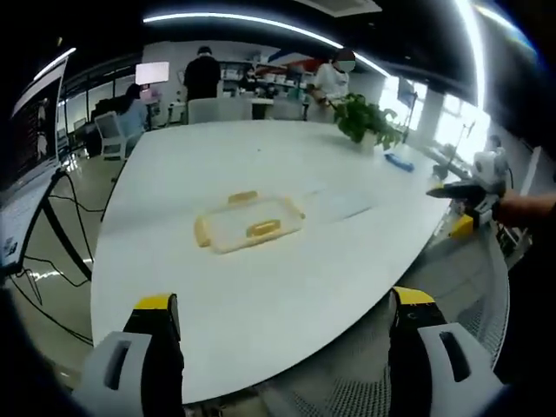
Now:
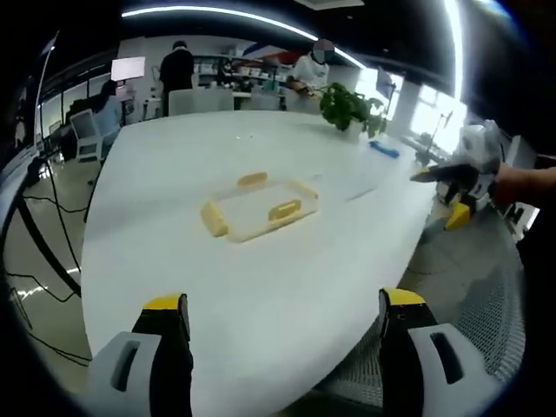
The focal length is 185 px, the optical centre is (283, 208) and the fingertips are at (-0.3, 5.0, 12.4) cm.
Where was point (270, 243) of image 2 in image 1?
[248, 257]
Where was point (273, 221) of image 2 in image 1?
[251, 238]
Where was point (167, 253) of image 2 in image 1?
[160, 257]
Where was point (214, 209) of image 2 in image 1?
[202, 223]
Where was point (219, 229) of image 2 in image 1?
[203, 241]
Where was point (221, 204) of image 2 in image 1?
[210, 219]
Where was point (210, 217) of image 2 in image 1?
[199, 230]
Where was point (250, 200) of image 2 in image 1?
[238, 216]
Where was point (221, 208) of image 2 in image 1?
[208, 223]
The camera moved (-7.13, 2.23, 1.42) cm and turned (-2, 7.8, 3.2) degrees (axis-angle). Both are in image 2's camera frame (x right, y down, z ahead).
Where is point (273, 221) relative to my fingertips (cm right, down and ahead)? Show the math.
In image 1: (251, 238)
Lens distortion: small
With the camera's turn undone = (251, 238) rotated by (2, -7.8, -3.2) degrees = (226, 235)
Shift in x = 226 - 273 = -47 px
Pixels from centre = 226 - 283 = -57 px
Depth = (focal length * move right - pixels from centre * move ahead) / shift = (185 * (-7.13) - (-57) * 1.42) / (-47) = (-1319.05 - (-80.94)) / (-47) = -1238.11 / (-47) = 26.3 cm
Right of the camera = (x - centre x) * depth / focal length = (273 - 283) * 26.3 / 185 = -1.4 cm
Down from the camera = (y - centre y) * depth / focal length = (221 - 208) * 26.3 / 185 = 1.8 cm
Offset = (right, down, depth) - fingertips = (-1.4, 1.8, 26.3) - (-0.3, 5.0, 12.4) = (-1.1, -3.2, 13.9) cm
Between the fingers? no
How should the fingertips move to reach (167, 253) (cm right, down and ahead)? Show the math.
In image 1: (160, 257)
Lens distortion: too large to triangulate
Depth by eye ~ 20.0 cm
Right of the camera ~ -15.1 cm
Down from the camera ~ 5.8 cm
Offset = (right, down, depth) - fingertips = (-15.1, 5.8, 20.0) - (-0.3, 5.0, 12.4) = (-14.8, 0.8, 7.6) cm
Between the fingers? no
